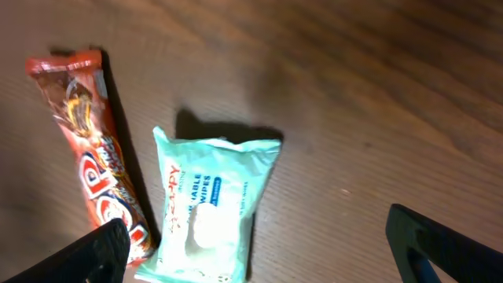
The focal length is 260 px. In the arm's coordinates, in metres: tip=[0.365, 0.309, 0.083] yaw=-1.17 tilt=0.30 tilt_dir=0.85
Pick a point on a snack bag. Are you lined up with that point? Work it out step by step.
Snack bag: pixel (67, 75)
Going straight down, the gripper lands at: (264, 176)
Error right in the image ~ -0.137 m
Error up in the image ~ 0.066 m
Image right, in the arm's axes = (cos(yaw), sin(yaw)) = (cos(-1.17), sin(-1.17)) = (0.390, -0.921)
Image up, in the arm's axes = (-sin(yaw), cos(yaw)) = (0.921, 0.390)
Move = error right * image right + error up * image up = -0.137 * (0.390, -0.921) + 0.066 * (0.921, 0.390) = (0.007, 0.152) m
New position = tip + move = (0.365, 0.309) + (0.007, 0.152) = (0.372, 0.461) m
Distance to move = sqrt(0.007**2 + 0.152**2) = 0.152 m
Lined up (within 0.02 m)? 0.152 >= 0.02, so no
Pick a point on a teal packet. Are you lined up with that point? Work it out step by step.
Teal packet: pixel (215, 171)
Going straight down, the gripper lands at: (264, 176)
Error right in the image ~ -0.031 m
Error up in the image ~ 0.003 m
Image right, in the arm's axes = (cos(yaw), sin(yaw)) = (cos(-1.17), sin(-1.17)) = (0.390, -0.921)
Image up, in the arm's axes = (-sin(yaw), cos(yaw)) = (0.921, 0.390)
Move = error right * image right + error up * image up = -0.031 * (0.390, -0.921) + 0.003 * (0.921, 0.390) = (-0.009, 0.030) m
New position = tip + move = (0.365, 0.309) + (-0.009, 0.030) = (0.356, 0.339) m
Distance to move = sqrt((-0.009)**2 + 0.030**2) = 0.031 m
Lined up (within 0.02 m)? 0.031 >= 0.02, so no
